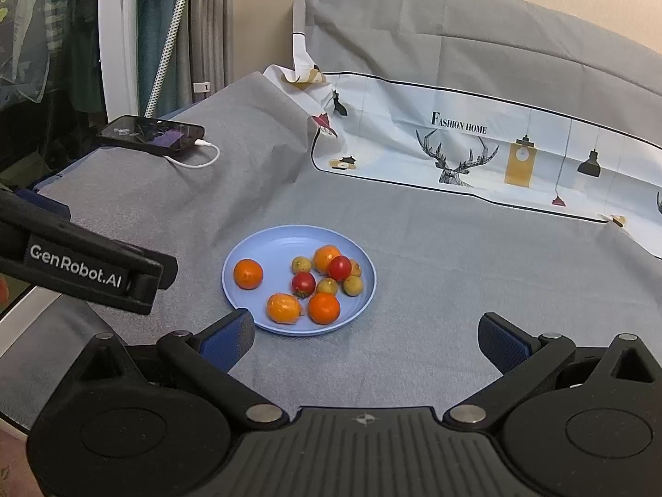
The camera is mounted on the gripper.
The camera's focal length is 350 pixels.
Edge to edge, the orange at pixel (324,308) spans 3.7 cm.
The real-world width of the plate is close to 19.7 cm.
Measured point to point, the plate at pixel (276,245) and the small yellow fruit at pixel (352,285) are 13.5 cm apart.
The small yellow fruit at pixel (352,285) has a depth from the camera of 42.8 cm.
From the viewpoint of this photo, the plate is 48.5 cm away.
The range from the camera to the black phone is 38.7 cm.
